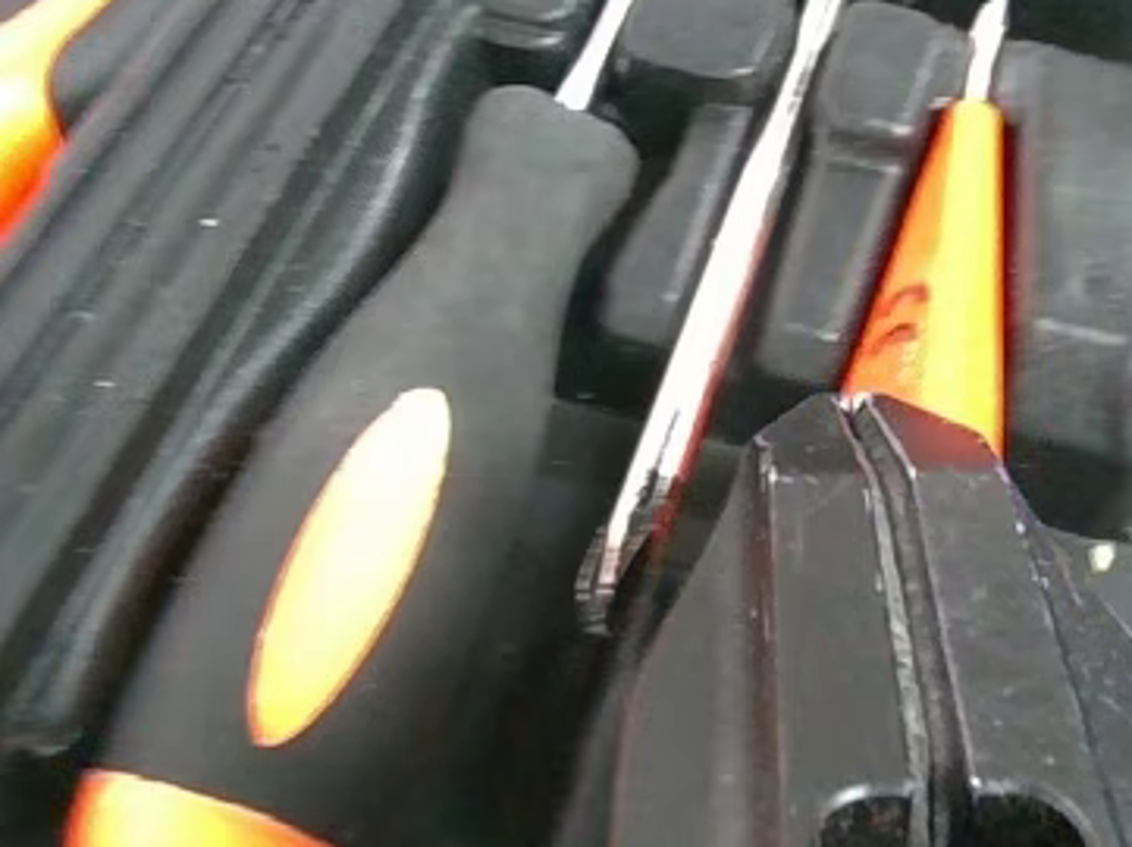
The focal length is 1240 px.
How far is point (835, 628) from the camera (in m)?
0.077
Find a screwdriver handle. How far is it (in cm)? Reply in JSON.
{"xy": [290, 704], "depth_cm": 8.7}
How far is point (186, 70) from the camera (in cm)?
11.6
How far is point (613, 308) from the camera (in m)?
0.119
